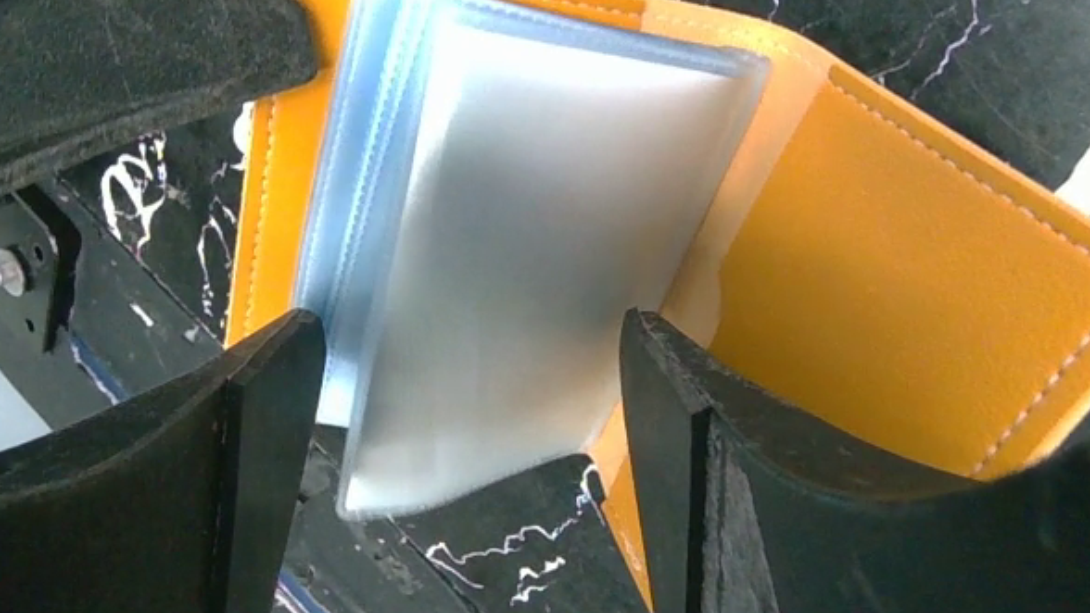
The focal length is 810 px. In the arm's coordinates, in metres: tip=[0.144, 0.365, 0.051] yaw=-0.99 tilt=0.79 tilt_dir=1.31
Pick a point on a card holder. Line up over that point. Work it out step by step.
Card holder: pixel (536, 132)
Going straight down, the gripper lands at: (465, 329)
Error right in the image ≈ 0.018 m
Error up in the image ≈ 0.040 m
Image right, in the arm's axes = (cos(yaw), sin(yaw)) = (cos(-0.99), sin(-0.99)) = (0.549, -0.836)
Image up, in the arm's axes = (-sin(yaw), cos(yaw)) = (0.836, 0.549)
Move = error right · image right + error up · image up = 0.018 · (0.549, -0.836) + 0.040 · (0.836, 0.549) = (0.043, 0.007) m
Goal = tip + move = (0.144, 0.365) + (0.043, 0.007) = (0.187, 0.372) m
Distance to move = √(0.043² + 0.007²) = 0.044 m
Lined up before moving (within 0.02 m)? 0.044 ≥ 0.02, so no
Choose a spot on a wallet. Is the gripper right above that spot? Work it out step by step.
Wallet: pixel (896, 282)
Going straight down, the gripper lands at: (465, 329)
Error right in the image ≈ 0.069 m
Error up in the image ≈ 0.020 m
Image right, in the arm's axes = (cos(yaw), sin(yaw)) = (cos(-0.99), sin(-0.99)) = (0.549, -0.836)
Image up, in the arm's axes = (-sin(yaw), cos(yaw)) = (0.836, 0.549)
Move = error right · image right + error up · image up = 0.069 · (0.549, -0.836) + 0.020 · (0.836, 0.549) = (0.055, -0.047) m
Goal = tip + move = (0.144, 0.365) + (0.055, -0.047) = (0.199, 0.318) m
Distance to move = √(0.055² + (-0.047)²) = 0.072 m
Lined up (within 0.02 m)? 0.072 ≥ 0.02, so no
